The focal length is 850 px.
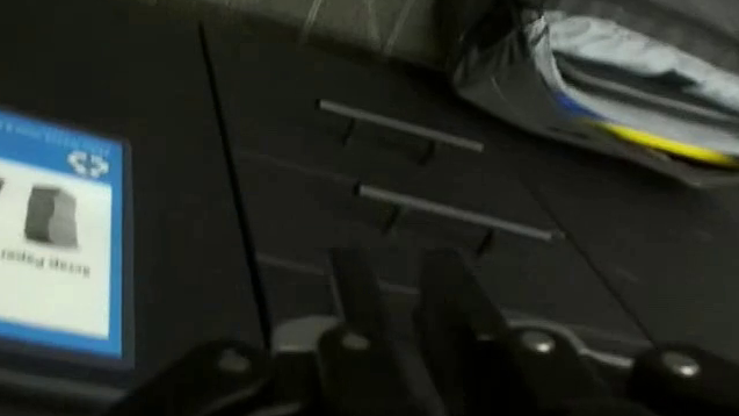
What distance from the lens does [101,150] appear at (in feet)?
1.766

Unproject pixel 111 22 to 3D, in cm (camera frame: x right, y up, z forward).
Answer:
(-23.4, 16.9, 74.6)

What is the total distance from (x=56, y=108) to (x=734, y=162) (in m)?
0.757

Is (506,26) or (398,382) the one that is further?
(506,26)

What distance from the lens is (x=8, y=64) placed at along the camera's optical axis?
1.947 feet

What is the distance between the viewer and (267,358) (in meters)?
0.122

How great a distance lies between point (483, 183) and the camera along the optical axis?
77.5cm

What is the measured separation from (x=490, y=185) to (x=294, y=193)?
0.237 m

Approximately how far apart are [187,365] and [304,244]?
1.402 ft

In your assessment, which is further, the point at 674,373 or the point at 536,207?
the point at 536,207

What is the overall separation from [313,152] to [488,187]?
0.177 meters

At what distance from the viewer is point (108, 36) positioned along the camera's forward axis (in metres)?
0.716

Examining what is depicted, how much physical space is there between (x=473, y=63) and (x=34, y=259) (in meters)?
0.591

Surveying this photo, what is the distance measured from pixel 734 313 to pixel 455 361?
66.2 cm

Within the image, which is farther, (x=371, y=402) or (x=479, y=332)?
(x=479, y=332)

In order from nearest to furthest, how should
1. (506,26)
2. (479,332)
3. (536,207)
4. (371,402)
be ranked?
(371,402) < (479,332) < (536,207) < (506,26)

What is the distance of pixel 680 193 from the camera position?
3.250 ft

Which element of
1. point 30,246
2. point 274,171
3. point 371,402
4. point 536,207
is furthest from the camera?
point 536,207

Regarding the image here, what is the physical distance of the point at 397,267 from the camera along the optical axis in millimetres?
570

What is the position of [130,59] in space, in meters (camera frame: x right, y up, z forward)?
(-0.200, 0.124, 0.690)

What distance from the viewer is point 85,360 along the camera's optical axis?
374mm

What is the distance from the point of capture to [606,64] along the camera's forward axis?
3.054ft

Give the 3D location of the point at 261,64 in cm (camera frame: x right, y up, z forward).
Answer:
(-10.4, 13.8, 80.9)
